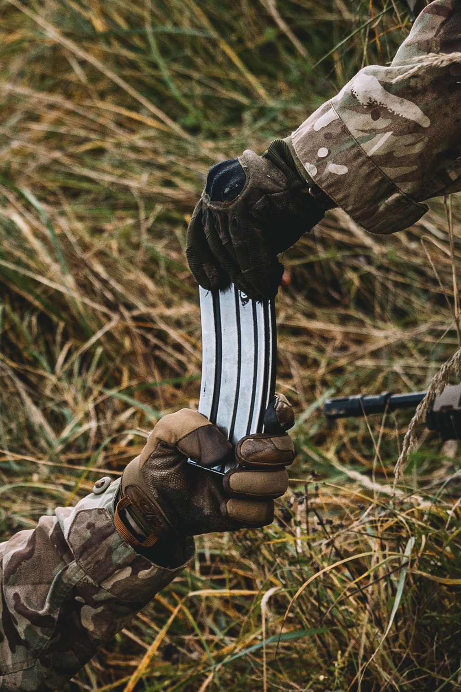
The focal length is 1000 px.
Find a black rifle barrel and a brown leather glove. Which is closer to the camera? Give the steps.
Black rifle barrel: pixel (369, 404), depth ≈ 96.8 cm
Brown leather glove: pixel (197, 488), depth ≈ 82.8 cm
Compare the depths: 82.8 < 96.8
Closer to the camera: brown leather glove
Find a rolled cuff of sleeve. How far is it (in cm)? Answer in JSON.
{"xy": [352, 174], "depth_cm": 77.3}
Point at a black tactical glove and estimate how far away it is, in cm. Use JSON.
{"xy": [252, 220], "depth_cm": 80.3}
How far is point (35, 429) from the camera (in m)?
1.211
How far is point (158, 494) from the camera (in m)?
0.815
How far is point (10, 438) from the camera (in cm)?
119.4
